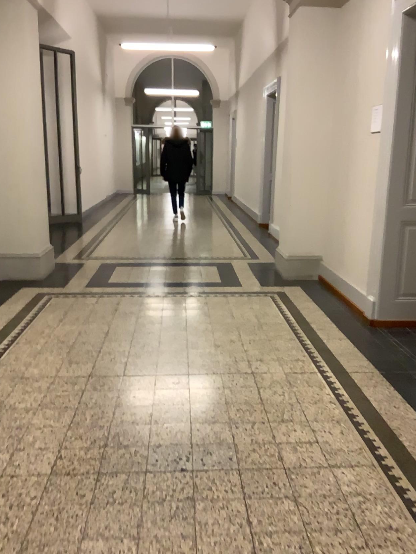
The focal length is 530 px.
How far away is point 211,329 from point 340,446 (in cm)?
175

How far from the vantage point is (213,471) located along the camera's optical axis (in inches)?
89.7

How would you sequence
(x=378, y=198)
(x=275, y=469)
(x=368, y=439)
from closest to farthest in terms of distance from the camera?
(x=275, y=469)
(x=368, y=439)
(x=378, y=198)

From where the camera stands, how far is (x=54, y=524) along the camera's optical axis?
196 cm

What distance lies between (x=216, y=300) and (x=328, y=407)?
2130 millimetres

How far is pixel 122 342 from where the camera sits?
3775mm

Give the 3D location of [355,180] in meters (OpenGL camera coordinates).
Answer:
(1.32, 0.86, -4.70)

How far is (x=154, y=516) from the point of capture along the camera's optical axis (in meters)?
2.00

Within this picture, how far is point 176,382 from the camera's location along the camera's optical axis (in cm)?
315

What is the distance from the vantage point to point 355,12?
191 inches

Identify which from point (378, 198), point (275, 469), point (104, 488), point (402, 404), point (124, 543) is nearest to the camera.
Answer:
point (124, 543)

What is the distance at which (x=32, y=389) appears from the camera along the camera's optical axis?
3.01m

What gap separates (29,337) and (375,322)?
264 cm

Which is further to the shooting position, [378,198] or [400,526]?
[378,198]

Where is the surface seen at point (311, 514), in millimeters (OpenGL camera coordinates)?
(390, -898, -2016)

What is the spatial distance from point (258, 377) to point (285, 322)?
1084mm

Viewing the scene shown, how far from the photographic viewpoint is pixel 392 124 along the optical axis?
153 inches

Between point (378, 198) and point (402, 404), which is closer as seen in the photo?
point (402, 404)

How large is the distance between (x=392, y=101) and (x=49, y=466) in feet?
10.9

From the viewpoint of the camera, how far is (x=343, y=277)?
4912 millimetres

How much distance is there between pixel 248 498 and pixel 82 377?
56.7 inches

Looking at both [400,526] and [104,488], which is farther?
[104,488]

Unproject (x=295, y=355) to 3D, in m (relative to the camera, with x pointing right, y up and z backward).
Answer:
(0.60, -0.53, -3.60)
